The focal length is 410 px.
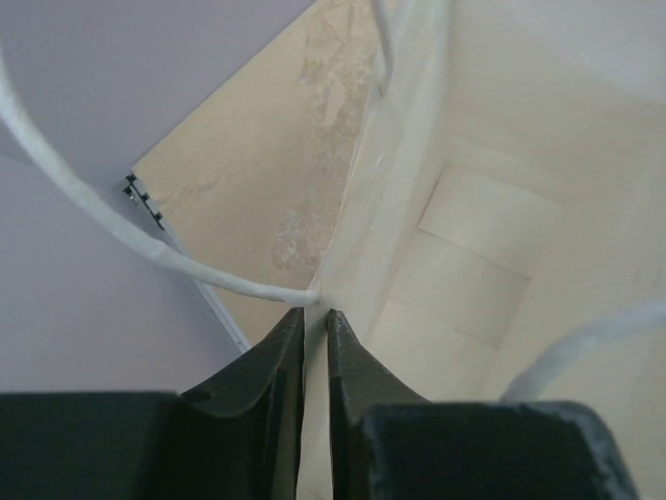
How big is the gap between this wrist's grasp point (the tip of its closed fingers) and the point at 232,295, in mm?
290

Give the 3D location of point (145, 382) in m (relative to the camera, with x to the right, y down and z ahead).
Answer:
(-0.145, 0.096, 0.299)

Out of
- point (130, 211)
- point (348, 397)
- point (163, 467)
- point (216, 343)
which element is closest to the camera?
point (163, 467)

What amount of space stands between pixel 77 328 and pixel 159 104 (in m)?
0.241

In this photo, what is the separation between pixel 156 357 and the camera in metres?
0.327

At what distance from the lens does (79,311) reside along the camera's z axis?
0.290 metres

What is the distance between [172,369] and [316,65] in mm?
324

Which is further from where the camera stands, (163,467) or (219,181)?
(219,181)

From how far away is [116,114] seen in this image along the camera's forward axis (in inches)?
15.13

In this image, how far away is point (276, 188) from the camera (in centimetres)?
41.5

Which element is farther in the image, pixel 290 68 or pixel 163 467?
pixel 290 68

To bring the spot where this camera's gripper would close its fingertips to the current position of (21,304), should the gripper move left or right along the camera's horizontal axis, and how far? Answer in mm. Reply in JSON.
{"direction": "left", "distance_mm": 195}

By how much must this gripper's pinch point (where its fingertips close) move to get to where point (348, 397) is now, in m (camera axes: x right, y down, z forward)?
(0.010, 0.002, -0.075)

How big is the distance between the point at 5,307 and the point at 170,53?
25.4 centimetres

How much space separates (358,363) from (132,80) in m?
0.381

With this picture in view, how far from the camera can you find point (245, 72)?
0.434 m

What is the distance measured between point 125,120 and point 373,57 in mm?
254

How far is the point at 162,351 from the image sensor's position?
338 millimetres

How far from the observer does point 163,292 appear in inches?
15.70

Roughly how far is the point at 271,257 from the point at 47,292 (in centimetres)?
18.9

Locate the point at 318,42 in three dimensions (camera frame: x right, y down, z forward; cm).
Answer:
(-2.2, -22.0, 42.1)

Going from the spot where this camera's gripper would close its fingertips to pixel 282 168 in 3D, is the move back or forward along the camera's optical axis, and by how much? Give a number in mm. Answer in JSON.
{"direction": "forward", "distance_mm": 268}

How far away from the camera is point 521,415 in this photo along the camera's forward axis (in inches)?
1.31

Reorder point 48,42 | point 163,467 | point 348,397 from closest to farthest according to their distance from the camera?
point 163,467
point 348,397
point 48,42

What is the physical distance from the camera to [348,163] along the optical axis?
0.403m

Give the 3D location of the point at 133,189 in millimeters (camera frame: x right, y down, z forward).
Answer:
(-235, -73, 460)
